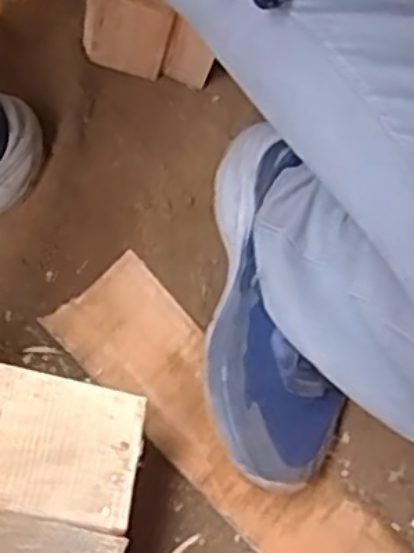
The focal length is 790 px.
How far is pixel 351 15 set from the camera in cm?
36.7

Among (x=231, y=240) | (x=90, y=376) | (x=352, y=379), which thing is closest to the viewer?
(x=352, y=379)

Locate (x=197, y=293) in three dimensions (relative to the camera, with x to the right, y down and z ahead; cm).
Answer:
(-0.9, 1.3, 66.7)

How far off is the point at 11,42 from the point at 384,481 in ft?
1.585

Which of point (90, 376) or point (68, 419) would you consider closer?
point (68, 419)

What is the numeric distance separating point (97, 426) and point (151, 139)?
0.255 m

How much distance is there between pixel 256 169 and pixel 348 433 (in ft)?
0.737

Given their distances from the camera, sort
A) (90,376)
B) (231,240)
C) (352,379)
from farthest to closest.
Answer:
1. (231,240)
2. (90,376)
3. (352,379)

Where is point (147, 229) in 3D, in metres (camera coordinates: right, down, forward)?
(-0.049, -0.039, 0.646)

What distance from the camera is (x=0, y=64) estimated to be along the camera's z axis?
0.667 meters

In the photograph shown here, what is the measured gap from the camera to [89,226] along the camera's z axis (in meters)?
0.632

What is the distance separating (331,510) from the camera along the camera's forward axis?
659 mm

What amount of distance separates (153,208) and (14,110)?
138 millimetres

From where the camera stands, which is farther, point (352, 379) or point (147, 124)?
point (147, 124)

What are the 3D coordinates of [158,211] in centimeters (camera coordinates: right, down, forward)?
(-4.1, -5.4, 65.1)

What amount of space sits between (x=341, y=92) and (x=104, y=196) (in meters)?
0.301

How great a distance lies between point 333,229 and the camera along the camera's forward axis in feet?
1.779

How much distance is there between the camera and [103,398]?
1.690 ft

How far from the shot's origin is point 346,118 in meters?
0.375

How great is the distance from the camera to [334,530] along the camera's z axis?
2.152 ft

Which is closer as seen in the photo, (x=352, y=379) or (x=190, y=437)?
(x=352, y=379)

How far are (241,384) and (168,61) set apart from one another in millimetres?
267

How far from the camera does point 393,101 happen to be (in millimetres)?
348
